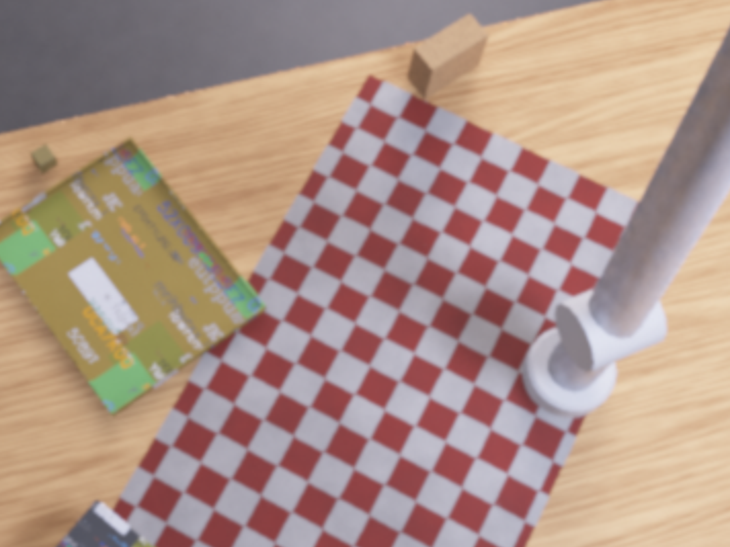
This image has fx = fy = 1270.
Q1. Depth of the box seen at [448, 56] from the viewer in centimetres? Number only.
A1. 144

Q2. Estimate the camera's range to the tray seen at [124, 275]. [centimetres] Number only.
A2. 138

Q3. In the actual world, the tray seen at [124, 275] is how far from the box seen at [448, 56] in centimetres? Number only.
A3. 44

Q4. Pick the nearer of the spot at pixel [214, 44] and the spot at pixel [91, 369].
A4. spot at pixel [91, 369]

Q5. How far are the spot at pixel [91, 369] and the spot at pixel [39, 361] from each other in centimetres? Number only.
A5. 6

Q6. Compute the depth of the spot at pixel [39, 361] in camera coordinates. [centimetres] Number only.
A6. 134

